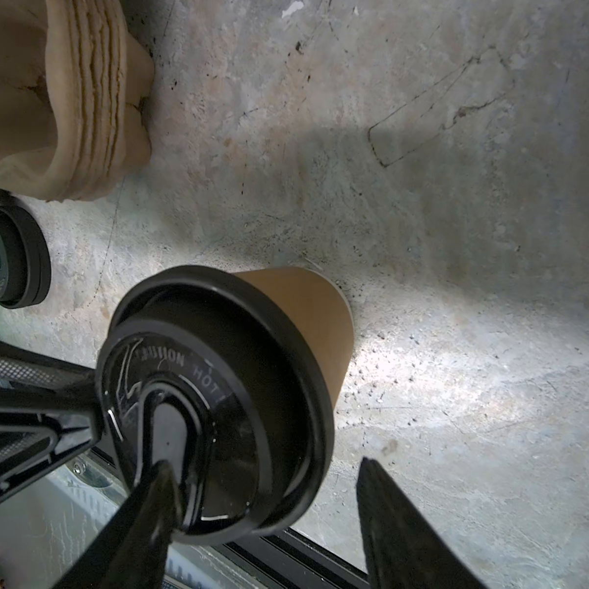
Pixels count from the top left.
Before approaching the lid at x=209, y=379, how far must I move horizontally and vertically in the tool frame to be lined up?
Left by 0.014 m / up by 0.026 m.

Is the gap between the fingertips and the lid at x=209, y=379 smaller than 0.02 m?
Nope.

